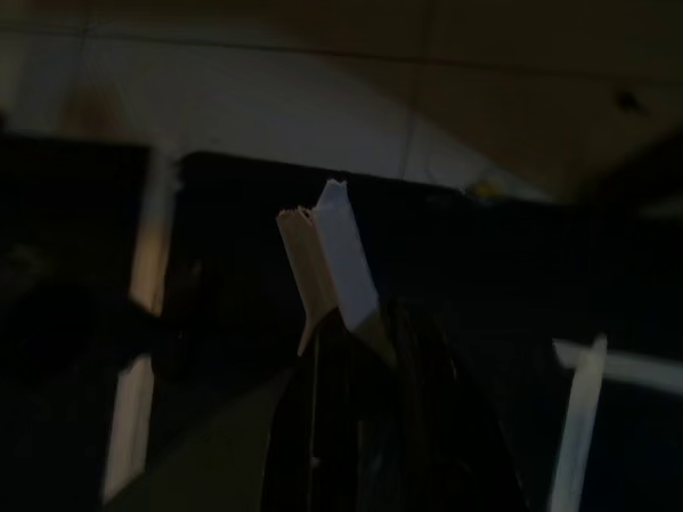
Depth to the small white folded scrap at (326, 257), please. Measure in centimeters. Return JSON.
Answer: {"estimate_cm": 9.5}
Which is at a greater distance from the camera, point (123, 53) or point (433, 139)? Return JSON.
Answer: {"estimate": "point (123, 53)"}
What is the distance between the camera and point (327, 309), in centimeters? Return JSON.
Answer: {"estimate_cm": 9.4}
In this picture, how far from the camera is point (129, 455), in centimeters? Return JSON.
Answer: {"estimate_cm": 74.2}
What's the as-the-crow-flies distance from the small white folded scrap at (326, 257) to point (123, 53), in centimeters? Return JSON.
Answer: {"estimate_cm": 91.2}
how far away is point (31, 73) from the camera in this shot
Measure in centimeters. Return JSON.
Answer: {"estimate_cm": 86.1}
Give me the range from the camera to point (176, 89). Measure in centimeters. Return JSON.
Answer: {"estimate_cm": 80.0}
